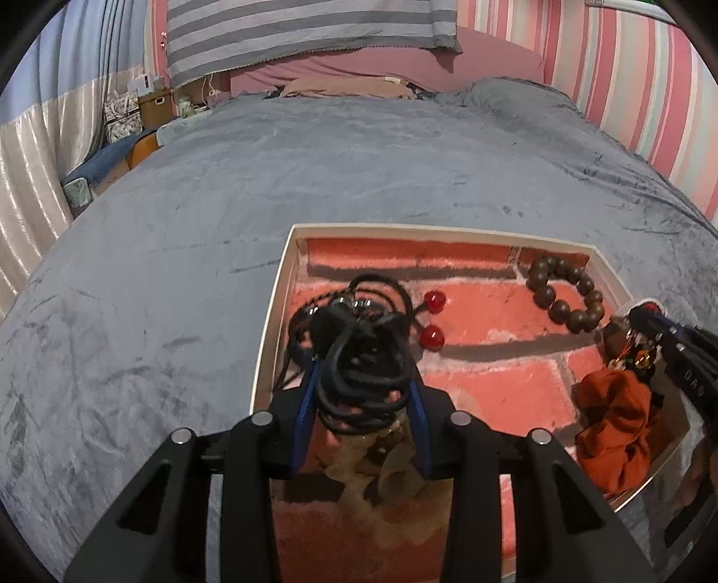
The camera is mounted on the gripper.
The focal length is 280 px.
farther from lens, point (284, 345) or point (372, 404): point (284, 345)
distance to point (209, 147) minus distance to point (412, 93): -61.7 centimetres
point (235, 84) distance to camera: 116.7 centimetres
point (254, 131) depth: 56.9 centimetres
